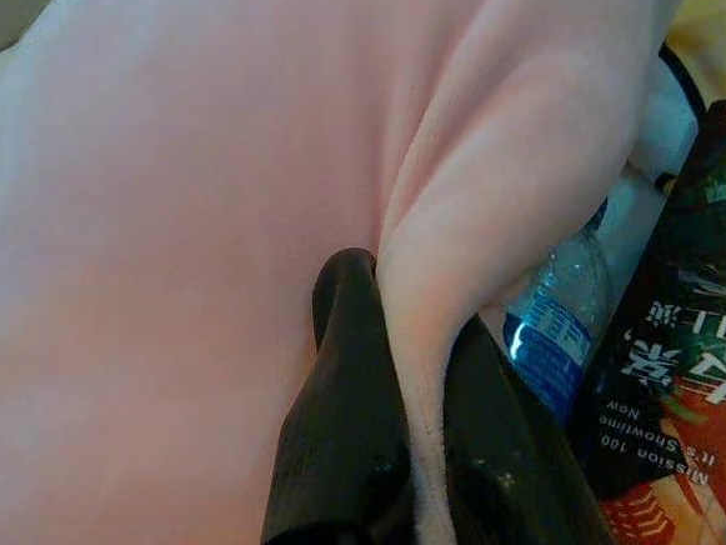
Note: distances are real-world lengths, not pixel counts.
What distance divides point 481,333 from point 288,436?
2.9 centimetres

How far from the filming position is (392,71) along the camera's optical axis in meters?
0.109

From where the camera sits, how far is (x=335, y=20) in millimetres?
112

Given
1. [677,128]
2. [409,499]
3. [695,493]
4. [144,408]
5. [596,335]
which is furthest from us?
[677,128]

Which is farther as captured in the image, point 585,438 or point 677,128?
point 677,128

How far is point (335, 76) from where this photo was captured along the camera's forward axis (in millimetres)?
111

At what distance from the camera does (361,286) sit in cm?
7.7

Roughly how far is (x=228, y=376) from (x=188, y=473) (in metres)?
0.018

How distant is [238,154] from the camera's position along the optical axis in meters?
0.108

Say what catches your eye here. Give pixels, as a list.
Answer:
- clear plastic bottle [557,329]

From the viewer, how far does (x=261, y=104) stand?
0.362ft

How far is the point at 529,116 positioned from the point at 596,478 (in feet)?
0.336

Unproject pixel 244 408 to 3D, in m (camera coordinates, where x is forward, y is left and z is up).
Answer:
(0.093, 0.022, -0.025)

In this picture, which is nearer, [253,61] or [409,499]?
[409,499]

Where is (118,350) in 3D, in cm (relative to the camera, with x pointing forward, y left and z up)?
(9.9, 4.8, -1.5)

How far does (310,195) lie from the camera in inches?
4.23

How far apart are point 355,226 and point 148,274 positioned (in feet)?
0.142

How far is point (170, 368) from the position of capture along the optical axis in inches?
3.84
